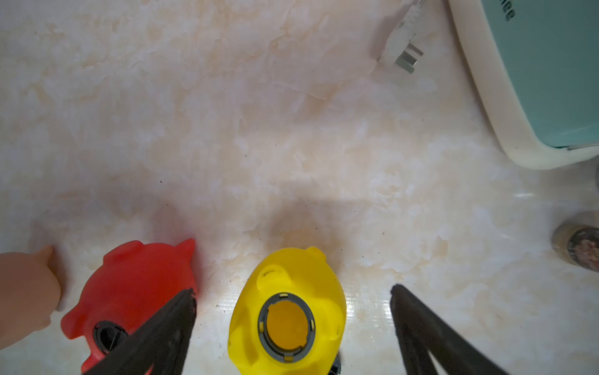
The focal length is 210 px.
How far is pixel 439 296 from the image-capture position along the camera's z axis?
0.228 metres

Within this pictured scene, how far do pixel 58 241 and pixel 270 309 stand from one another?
396 millimetres

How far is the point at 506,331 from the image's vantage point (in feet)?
0.707

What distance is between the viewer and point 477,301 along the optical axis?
221mm

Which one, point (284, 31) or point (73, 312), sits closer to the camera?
point (73, 312)

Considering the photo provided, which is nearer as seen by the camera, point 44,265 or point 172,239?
point 172,239

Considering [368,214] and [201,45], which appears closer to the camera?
[368,214]

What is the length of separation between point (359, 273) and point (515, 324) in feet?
0.515

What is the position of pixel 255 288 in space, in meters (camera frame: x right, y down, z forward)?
(-0.029, 0.080, 0.168)

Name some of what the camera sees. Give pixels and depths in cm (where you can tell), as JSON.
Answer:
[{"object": "peach-pink piggy bank", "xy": [22, 292]}, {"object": "red piggy bank", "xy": [136, 278], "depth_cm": 20.6}, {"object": "mint-green toaster", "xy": [551, 82]}, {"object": "yellow piggy bank", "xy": [292, 269], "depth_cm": 17.0}]

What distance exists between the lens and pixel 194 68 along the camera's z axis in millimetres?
294

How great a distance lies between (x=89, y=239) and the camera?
326mm

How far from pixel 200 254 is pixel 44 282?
24.0cm

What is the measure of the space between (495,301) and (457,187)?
0.116 meters

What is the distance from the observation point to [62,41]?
0.346 meters

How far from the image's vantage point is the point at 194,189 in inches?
11.46

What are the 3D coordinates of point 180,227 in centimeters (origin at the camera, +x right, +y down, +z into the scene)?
(-15.6, 6.1, 29.4)

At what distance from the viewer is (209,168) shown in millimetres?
287
